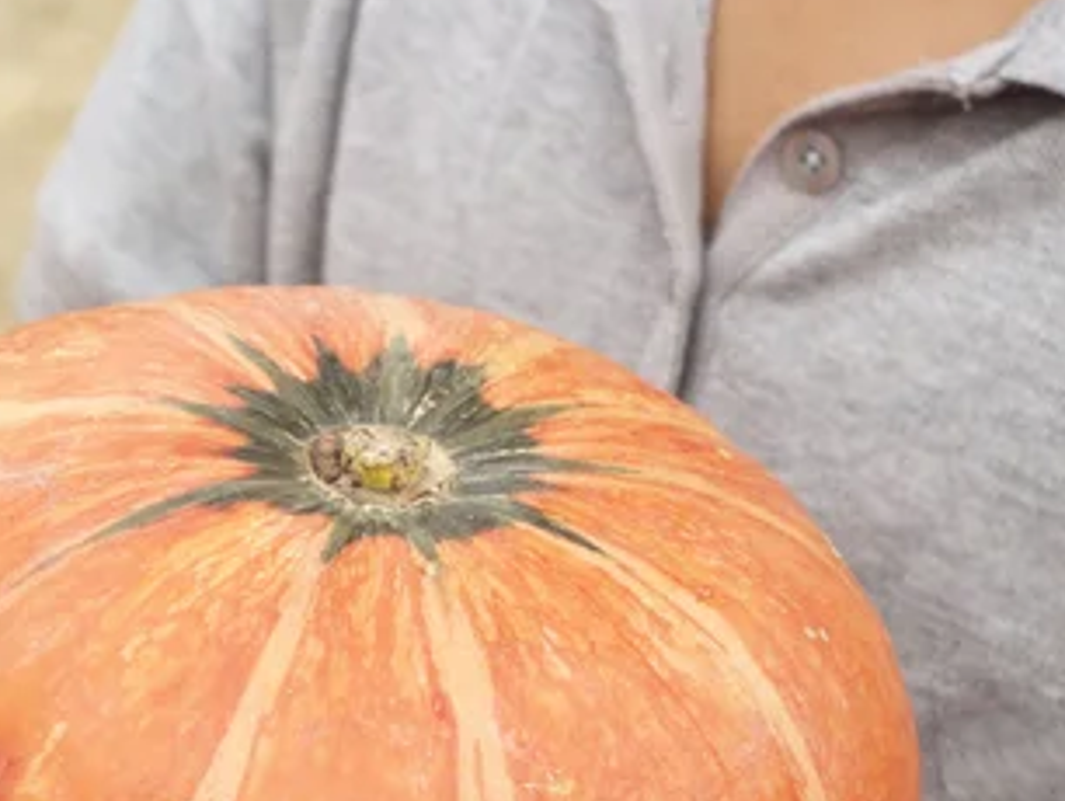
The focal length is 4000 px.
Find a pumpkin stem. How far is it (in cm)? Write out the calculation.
Location: (381, 464)
Endpoints: (308, 454), (457, 471)
Span in pixels = √((457 − 308)² + (471 − 454)²) = 150 px
True span ≈ 2.9 cm
Distance from the camera = focal length × true span / span in pixels = 4000 × 2.9 / 150 = 77.3 cm
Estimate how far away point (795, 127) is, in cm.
93.8
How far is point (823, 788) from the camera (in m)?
0.766
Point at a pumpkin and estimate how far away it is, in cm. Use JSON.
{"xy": [314, 771], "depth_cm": 72.9}
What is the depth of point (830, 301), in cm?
94.3
